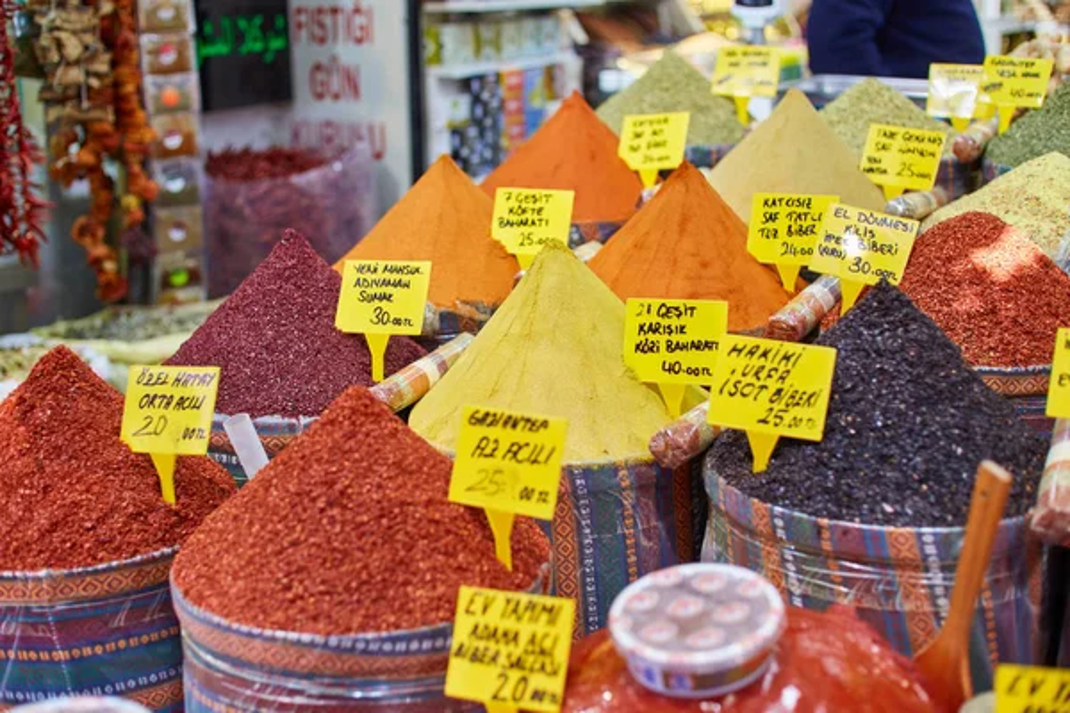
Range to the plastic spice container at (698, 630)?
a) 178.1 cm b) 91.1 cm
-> a) 178.1 cm
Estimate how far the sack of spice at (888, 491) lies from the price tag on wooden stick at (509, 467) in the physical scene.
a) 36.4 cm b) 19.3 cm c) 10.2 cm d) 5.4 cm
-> a) 36.4 cm
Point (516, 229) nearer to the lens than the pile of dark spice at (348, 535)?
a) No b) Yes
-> a) No
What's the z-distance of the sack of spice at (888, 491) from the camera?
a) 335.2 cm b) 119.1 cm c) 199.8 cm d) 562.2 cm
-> c) 199.8 cm
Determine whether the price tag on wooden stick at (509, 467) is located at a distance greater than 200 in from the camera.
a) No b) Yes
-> a) No
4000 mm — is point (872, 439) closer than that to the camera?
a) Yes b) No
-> a) Yes
